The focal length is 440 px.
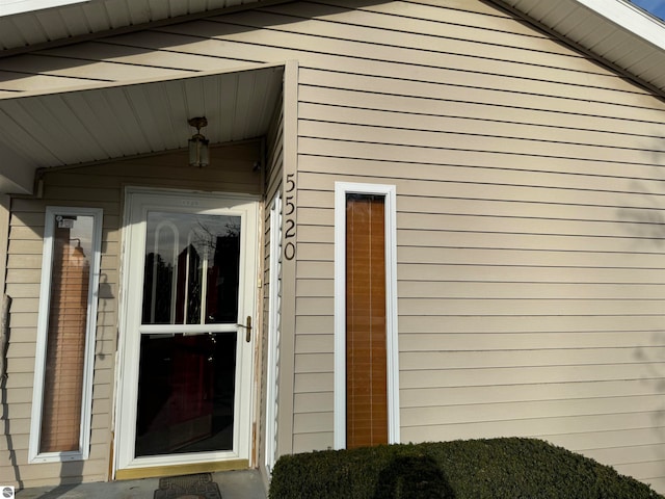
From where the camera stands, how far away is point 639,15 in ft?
9.20

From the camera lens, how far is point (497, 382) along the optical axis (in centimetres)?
274

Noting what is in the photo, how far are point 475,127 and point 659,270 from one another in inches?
66.3

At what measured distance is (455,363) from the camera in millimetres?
2691

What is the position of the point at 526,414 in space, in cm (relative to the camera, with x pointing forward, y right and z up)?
(276, 121, -103)

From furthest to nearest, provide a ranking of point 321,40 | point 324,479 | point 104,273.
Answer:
point 104,273
point 321,40
point 324,479

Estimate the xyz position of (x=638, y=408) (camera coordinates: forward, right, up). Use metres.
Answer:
(2.98, 2.06, -1.07)

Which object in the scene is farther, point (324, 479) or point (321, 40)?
point (321, 40)

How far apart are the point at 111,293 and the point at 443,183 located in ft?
7.96

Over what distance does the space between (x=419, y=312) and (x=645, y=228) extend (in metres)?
1.83

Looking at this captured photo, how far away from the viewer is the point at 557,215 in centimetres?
295

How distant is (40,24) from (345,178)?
65.2 inches

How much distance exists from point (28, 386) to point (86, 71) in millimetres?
2144

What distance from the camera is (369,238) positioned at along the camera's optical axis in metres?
2.65

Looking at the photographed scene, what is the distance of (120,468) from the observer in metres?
3.08

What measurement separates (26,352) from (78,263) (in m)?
0.68

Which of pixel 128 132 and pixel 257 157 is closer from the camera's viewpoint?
pixel 128 132

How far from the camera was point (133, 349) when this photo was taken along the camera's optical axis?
10.4ft

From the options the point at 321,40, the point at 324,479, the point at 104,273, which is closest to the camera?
the point at 324,479

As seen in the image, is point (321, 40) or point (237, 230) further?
point (237, 230)

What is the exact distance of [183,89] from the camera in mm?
2469

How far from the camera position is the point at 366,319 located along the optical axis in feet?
8.46

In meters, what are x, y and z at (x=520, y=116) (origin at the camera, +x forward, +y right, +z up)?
(2.96, 1.25, 0.89)
